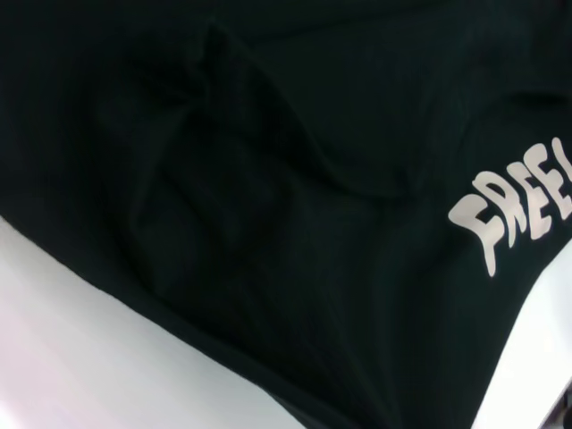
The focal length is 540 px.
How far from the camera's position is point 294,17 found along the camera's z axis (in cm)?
27.8

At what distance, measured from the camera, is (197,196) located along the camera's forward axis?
228 millimetres

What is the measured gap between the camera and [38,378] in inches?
7.22

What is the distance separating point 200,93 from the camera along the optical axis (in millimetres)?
237

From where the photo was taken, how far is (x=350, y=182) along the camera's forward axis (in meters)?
0.269

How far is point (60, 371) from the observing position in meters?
0.188

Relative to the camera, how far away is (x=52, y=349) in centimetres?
18.7

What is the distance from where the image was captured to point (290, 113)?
252 millimetres

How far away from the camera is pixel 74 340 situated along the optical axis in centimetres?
19.2
